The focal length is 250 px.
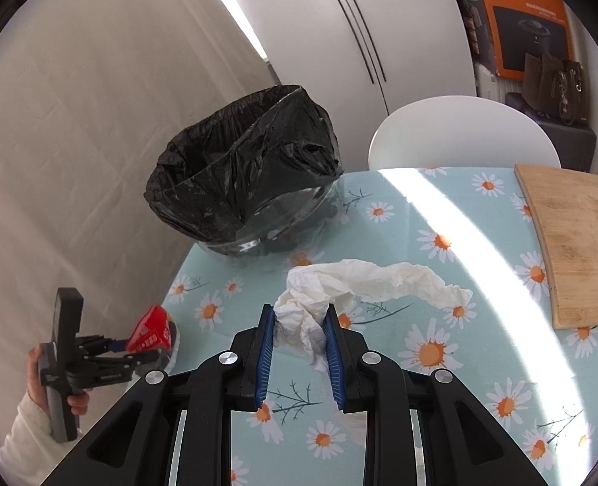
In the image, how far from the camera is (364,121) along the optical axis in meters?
1.186

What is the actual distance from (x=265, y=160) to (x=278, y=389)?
231 mm

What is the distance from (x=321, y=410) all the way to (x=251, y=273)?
219mm

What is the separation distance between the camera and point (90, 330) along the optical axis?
16.04 inches

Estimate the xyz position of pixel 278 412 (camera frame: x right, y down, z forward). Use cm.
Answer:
(-2.1, 18.0, 21.5)

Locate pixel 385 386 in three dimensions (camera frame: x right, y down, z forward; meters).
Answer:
(0.026, 0.042, 0.060)

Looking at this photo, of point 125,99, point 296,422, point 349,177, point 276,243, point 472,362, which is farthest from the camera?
point 125,99

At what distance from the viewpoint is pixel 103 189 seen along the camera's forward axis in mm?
454

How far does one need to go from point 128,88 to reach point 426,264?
81.2 centimetres

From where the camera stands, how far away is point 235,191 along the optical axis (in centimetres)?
21.4

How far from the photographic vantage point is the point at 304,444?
181 mm

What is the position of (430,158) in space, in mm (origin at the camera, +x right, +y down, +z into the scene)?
(242, -158, 387)

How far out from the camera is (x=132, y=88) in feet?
1.560

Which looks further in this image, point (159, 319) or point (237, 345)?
point (159, 319)

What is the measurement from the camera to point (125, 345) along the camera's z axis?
0.910 feet

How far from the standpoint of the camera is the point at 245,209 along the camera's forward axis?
224mm

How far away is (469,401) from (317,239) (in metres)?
0.306

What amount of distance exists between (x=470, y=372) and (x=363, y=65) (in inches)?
48.94

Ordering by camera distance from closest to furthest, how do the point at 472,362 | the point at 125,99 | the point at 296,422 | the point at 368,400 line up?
the point at 368,400 → the point at 472,362 → the point at 296,422 → the point at 125,99

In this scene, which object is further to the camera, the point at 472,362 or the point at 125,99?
the point at 125,99

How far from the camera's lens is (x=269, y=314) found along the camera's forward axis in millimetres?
107

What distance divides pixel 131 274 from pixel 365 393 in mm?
658

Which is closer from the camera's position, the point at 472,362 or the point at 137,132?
the point at 472,362
